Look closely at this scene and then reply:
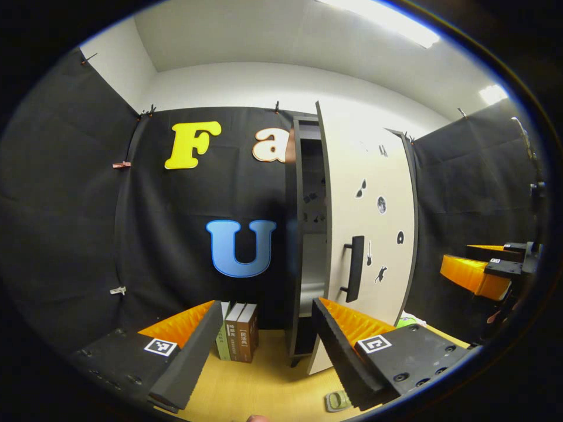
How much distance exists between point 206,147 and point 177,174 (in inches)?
8.56

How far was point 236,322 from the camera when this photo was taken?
1.604 feet

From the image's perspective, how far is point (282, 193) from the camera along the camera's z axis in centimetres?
91.7

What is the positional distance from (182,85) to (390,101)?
1.710 meters

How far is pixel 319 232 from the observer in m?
0.797

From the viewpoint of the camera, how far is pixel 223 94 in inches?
37.55

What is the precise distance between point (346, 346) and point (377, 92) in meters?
1.892

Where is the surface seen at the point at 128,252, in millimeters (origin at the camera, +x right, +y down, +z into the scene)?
(-734, 231, 661)

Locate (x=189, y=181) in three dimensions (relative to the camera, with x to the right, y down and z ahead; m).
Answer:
(-0.448, -0.165, 0.833)

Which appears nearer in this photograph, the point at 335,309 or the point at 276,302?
the point at 335,309

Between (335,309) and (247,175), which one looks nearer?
(335,309)

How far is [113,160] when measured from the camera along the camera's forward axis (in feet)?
1.933

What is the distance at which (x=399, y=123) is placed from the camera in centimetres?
113.5

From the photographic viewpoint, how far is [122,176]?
2.208ft

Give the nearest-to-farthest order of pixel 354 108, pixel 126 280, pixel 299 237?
pixel 299 237 → pixel 126 280 → pixel 354 108

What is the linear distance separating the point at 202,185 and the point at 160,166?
26.2cm

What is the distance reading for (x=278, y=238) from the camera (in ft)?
2.902
